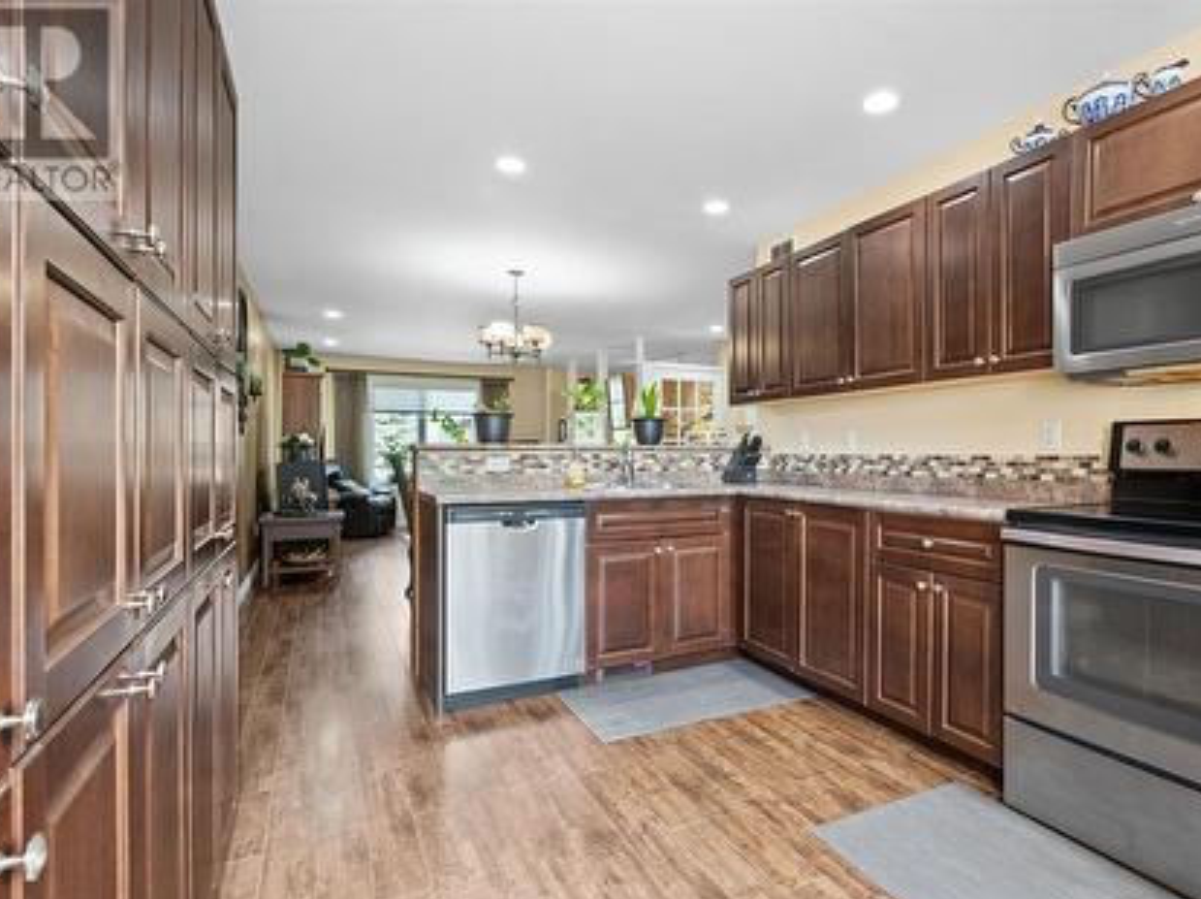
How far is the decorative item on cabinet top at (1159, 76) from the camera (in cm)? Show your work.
Opposite edges: (1134, 86), (1189, 66)
Real size ≈ 18.4 cm
Size in the image = sqrt((1189 - 1134)^2 + (86 - 66)^2) = 59 px
Focal length ≈ 690 px
Depth = focal length * real size / size in the image = 690 * 18.4 / 59 = 215.2 cm
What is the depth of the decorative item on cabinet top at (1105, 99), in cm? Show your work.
Opposite edges: (1062, 119), (1136, 82)
Real size ≈ 27.6 cm
Size in the image = sqrt((1136 - 1062)^2 + (119 - 82)^2) = 83 px
Depth = focal length * real size / size in the image = 690 * 27.6 / 83 = 229.4 cm
